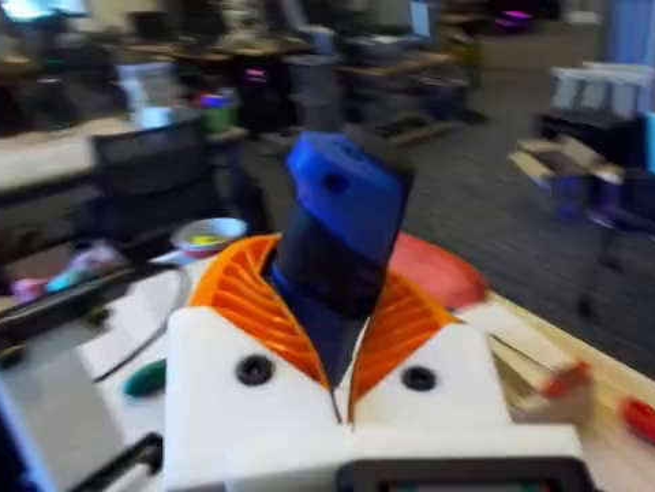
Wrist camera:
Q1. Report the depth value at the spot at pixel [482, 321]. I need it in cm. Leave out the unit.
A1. 70

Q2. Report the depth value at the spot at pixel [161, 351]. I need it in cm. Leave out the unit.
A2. 78

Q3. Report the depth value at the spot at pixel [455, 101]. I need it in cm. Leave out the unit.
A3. 503

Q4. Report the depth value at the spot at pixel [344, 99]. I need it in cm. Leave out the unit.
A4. 479

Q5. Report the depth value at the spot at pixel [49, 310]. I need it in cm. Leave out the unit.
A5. 35

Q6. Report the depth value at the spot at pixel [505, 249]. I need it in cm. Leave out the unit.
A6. 284

